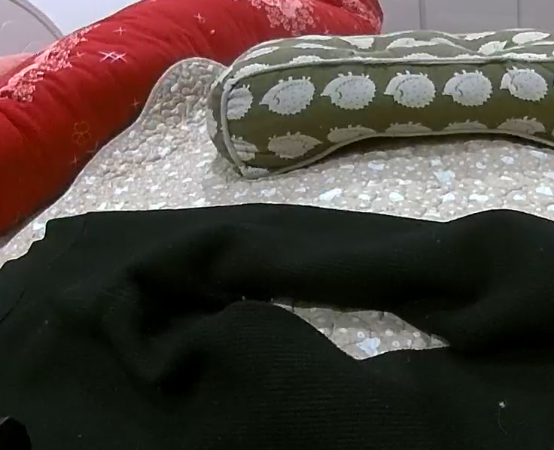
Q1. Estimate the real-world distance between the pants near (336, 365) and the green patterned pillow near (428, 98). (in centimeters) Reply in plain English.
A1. About 29 centimeters, straight-line.

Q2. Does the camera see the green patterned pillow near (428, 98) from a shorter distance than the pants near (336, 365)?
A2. no

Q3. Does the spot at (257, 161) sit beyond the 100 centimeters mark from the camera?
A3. no

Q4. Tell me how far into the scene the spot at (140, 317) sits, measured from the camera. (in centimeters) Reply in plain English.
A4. It's about 20 centimeters away.

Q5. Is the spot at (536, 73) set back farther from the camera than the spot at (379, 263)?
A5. yes

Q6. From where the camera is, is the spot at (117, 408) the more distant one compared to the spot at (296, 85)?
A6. no

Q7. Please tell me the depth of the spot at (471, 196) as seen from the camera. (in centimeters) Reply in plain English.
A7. 32 centimeters, roughly.

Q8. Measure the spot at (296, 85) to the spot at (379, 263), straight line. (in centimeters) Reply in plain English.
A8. Estimated: 22 centimeters.

